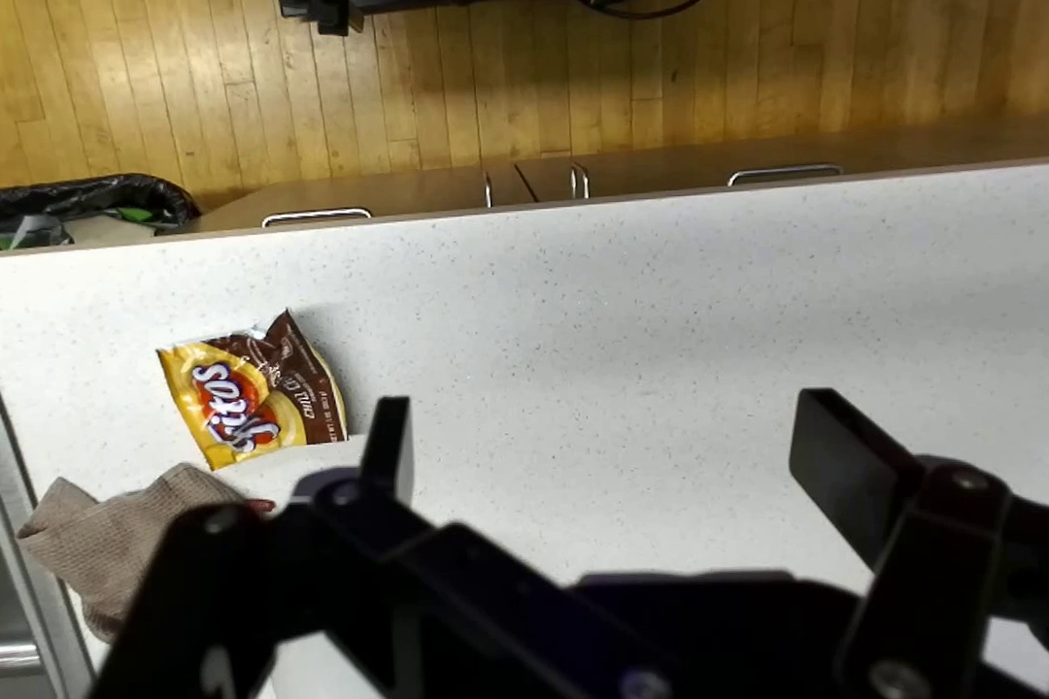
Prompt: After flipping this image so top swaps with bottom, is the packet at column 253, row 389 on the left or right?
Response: Left.

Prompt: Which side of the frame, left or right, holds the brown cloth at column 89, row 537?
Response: Left.

